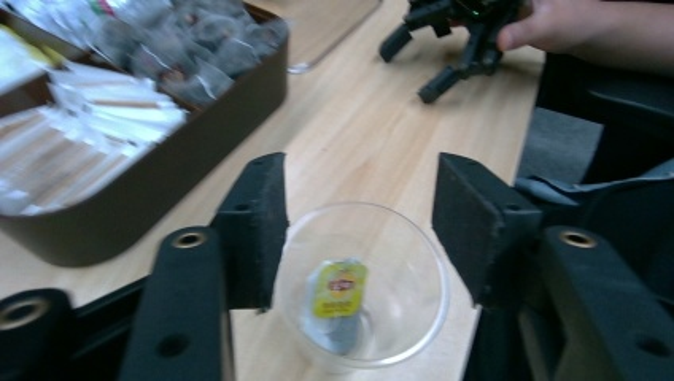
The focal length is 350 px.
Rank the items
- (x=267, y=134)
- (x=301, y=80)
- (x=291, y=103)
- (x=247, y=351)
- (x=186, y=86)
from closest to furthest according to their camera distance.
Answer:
1. (x=247, y=351)
2. (x=186, y=86)
3. (x=267, y=134)
4. (x=291, y=103)
5. (x=301, y=80)

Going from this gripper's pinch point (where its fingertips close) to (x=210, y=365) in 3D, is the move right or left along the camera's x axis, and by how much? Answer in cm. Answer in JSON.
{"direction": "left", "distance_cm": 2.7}

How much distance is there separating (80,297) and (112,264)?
25 mm

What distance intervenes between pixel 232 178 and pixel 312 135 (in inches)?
3.24

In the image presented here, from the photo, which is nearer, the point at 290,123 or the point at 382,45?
the point at 290,123

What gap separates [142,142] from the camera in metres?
0.22

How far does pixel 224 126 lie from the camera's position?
0.861 feet

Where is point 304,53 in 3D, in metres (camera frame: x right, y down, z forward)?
(-0.037, -0.155, 0.387)

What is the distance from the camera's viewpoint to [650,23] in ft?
1.08

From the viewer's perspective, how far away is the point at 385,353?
0.20 meters

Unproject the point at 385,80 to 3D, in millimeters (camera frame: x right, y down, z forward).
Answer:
(53, -121, 376)

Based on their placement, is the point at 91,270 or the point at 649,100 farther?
the point at 649,100

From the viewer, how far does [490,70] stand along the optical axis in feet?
1.07

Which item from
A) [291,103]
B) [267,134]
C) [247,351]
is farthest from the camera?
[291,103]

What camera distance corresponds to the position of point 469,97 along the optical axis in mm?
375

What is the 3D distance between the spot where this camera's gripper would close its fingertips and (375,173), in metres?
0.19

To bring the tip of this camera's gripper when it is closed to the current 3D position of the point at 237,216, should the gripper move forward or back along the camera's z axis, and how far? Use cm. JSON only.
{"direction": "back", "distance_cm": 3.4}

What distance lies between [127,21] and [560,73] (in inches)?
17.77

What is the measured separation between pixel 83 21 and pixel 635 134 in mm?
551

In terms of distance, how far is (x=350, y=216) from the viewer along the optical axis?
266 millimetres

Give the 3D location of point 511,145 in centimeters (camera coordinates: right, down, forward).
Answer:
(17.0, -4.5, 33.6)

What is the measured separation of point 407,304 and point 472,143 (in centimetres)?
18.6

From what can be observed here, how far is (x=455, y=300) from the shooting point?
234 millimetres

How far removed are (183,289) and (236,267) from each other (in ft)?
0.07

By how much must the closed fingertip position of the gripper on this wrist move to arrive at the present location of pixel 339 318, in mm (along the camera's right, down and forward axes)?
(-9, 71, 85)

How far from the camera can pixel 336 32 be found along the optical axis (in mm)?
420
